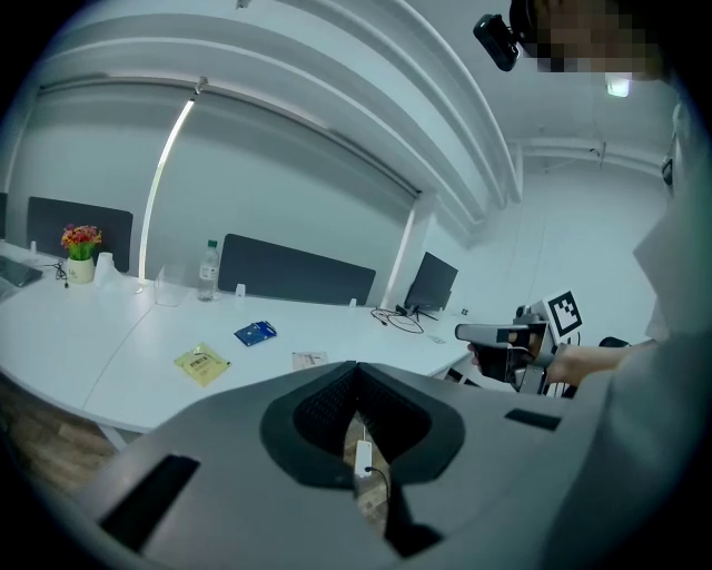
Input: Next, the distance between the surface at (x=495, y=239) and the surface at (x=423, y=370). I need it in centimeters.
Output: 192.4
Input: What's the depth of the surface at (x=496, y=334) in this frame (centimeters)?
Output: 18.7
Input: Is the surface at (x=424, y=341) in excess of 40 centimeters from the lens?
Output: Yes.
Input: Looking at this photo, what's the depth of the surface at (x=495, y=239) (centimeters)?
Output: 160.0
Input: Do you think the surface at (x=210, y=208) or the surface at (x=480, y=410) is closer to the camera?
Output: surface at (x=480, y=410)
